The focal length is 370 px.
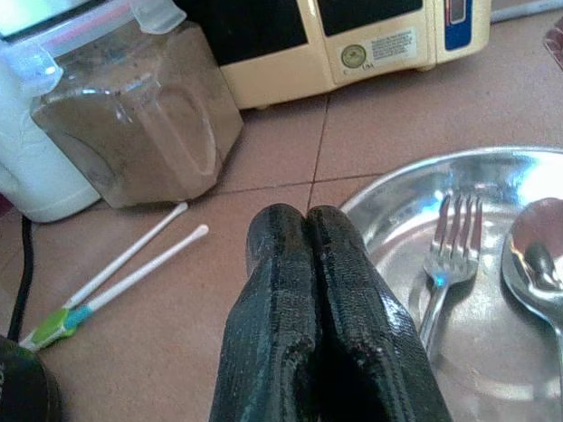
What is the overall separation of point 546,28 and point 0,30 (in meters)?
0.43

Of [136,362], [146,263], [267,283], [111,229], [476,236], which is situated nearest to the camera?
[267,283]

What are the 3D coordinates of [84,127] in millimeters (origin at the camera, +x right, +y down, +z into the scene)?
(-137, -58, 251)

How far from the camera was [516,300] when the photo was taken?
0.16 m

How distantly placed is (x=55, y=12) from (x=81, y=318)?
0.20 meters

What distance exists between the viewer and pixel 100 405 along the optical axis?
0.659 ft

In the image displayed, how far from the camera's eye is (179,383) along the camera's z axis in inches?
7.67

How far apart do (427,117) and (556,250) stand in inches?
6.01

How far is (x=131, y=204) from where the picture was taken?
0.31m

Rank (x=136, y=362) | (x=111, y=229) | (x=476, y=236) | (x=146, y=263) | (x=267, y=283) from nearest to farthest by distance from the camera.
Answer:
(x=267, y=283), (x=476, y=236), (x=136, y=362), (x=146, y=263), (x=111, y=229)

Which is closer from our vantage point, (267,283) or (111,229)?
(267,283)

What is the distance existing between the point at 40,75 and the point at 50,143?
0.273 feet

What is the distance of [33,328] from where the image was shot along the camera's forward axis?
0.26 m

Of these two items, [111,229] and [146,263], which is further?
[111,229]

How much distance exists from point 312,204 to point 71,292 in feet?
0.63

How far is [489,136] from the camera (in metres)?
0.25

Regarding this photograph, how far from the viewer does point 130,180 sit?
0.930 feet

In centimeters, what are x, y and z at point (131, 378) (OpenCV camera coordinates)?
(-8.5, 9.5, 20.6)

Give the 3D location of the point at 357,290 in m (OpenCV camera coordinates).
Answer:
(0.014, 0.014, 0.064)

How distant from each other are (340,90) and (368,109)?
4.8 centimetres

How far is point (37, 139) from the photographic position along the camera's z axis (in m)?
0.30

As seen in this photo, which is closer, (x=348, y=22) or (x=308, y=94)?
(x=348, y=22)

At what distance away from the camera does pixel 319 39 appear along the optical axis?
290mm
